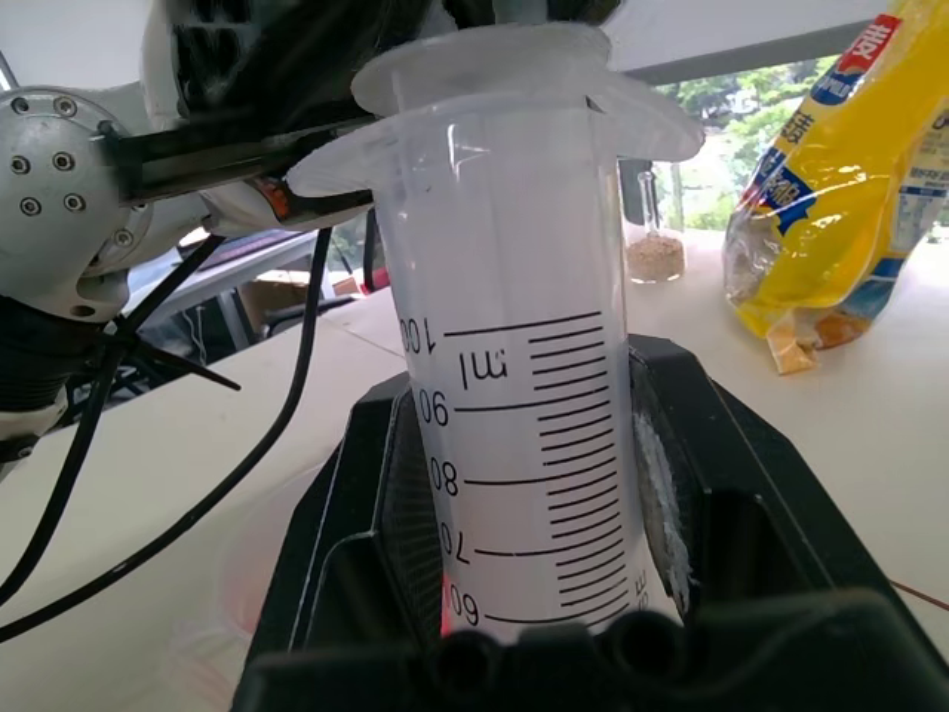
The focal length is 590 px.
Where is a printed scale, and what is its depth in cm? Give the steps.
Location: (540, 445)
Opposite edges: (452, 35), (649, 592)
Size in the image = sqrt((649 - 452)**2 + (592 - 35)**2) = 591 px
Real size ~ 8.4 cm
Distance = focal length * real size / size in the image = 590 * 8.4 / 591 = 8.4 cm
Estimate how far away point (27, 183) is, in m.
0.168
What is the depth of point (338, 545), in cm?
6.2
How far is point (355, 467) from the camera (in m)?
0.072
